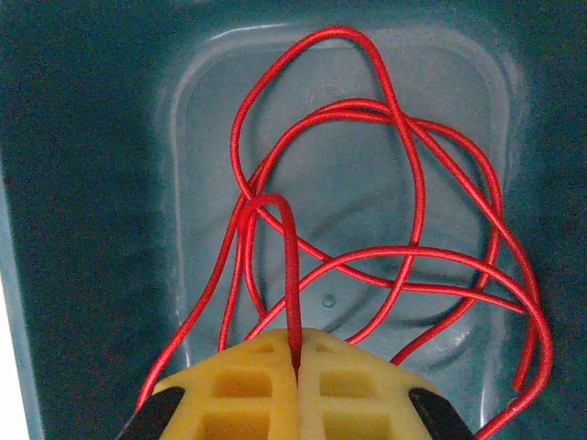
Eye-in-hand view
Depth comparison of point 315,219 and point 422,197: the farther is point 315,219.
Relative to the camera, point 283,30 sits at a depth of 12.9 centimetres.
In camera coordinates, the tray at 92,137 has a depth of 11.6 centimetres.
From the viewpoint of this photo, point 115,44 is 11.3 centimetres away.
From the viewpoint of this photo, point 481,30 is 11.6 centimetres away.
